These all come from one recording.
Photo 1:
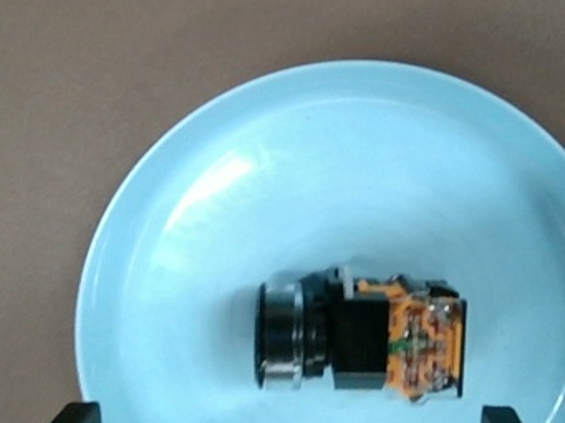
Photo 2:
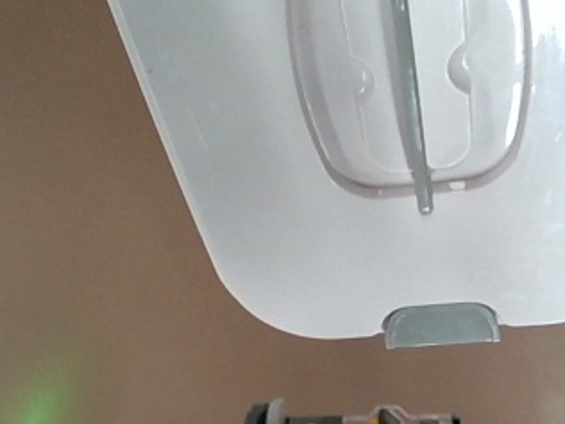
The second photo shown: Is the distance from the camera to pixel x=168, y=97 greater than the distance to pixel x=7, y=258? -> No
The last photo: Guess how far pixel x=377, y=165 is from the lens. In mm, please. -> About 322mm
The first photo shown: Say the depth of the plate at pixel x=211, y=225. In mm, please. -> About 222mm
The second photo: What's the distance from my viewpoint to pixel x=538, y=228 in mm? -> About 329mm
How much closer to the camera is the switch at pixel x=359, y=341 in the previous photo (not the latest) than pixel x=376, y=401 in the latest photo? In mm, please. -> 471mm
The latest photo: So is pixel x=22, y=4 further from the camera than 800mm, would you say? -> No
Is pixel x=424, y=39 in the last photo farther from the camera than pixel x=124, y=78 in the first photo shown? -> Yes
